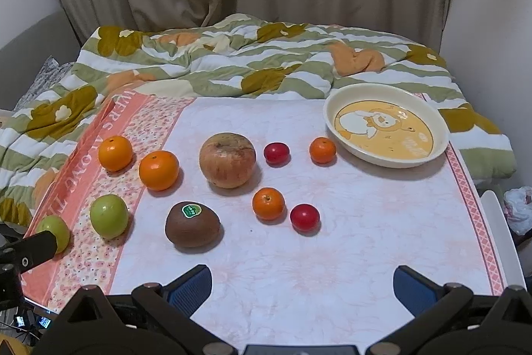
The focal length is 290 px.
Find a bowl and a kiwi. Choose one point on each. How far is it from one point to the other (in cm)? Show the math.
Bowl: at (387, 126), depth: about 44.0 cm
Kiwi: at (192, 224), depth: about 28.9 cm
Offset across the image: about 29.6 cm
Depth offset = 44.0 - 28.9 = 15.1 cm
Total distance = sqrt(offset across the image^2 + depth offset^2) = sqrt(29.6^2 + 15.1^2) = 33.2 cm
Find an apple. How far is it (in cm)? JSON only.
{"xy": [109, 216], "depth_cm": 28.7}
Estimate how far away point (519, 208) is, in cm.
67.6
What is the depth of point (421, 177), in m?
0.38
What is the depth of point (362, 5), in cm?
123.0
